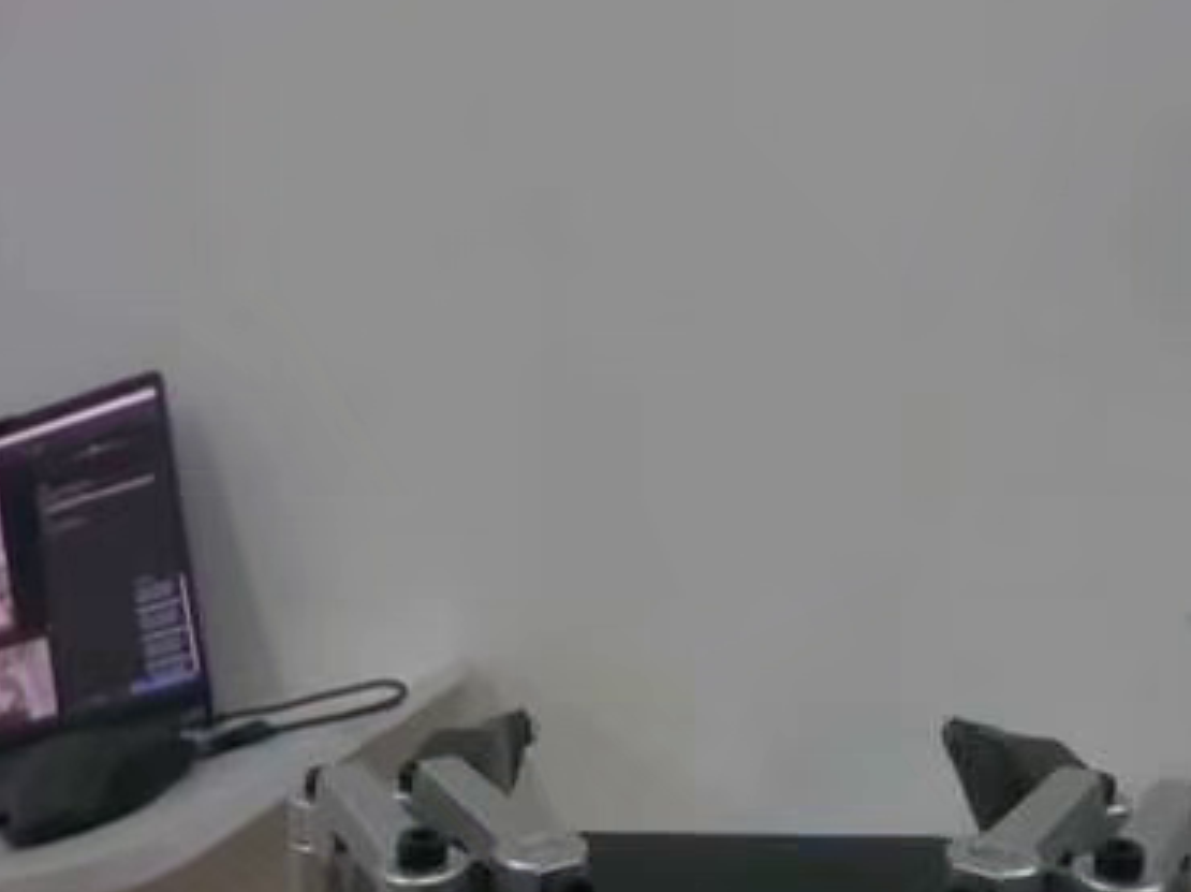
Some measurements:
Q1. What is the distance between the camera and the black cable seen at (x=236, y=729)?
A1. 24.7 in

